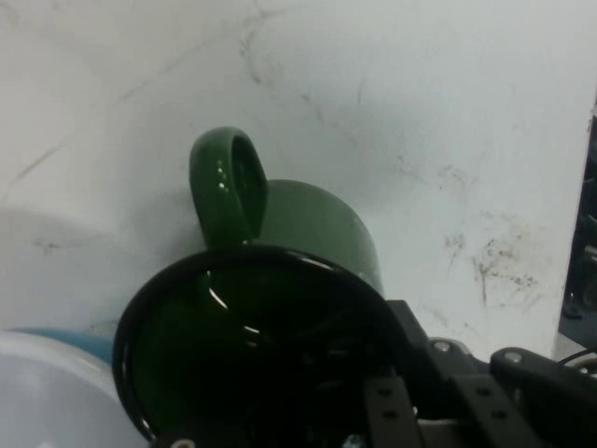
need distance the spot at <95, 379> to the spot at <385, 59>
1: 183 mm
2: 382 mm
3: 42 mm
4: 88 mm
1
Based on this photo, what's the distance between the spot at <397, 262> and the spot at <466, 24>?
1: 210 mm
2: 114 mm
2
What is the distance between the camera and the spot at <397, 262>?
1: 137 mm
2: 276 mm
2
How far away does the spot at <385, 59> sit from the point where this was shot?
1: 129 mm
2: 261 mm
2
